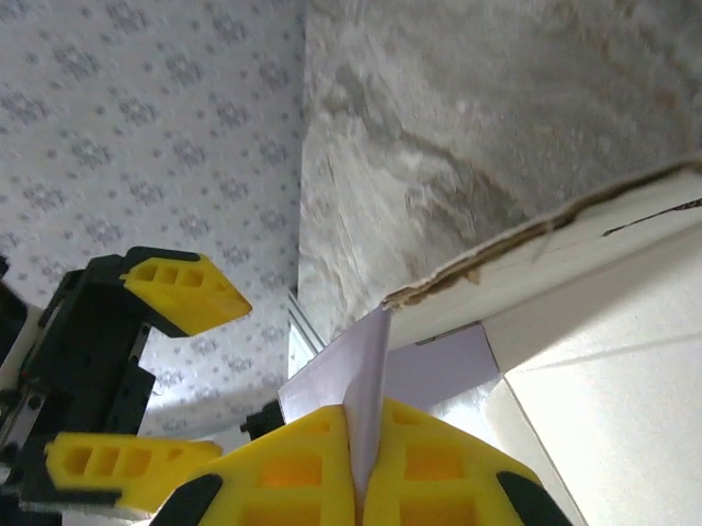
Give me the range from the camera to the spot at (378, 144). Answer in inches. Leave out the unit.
17.8
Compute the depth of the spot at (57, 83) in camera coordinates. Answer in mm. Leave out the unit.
543
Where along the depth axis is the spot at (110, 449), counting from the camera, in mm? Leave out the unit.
171
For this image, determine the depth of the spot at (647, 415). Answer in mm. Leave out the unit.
219
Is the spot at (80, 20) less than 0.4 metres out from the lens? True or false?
False
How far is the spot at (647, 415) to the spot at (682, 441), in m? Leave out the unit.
0.017
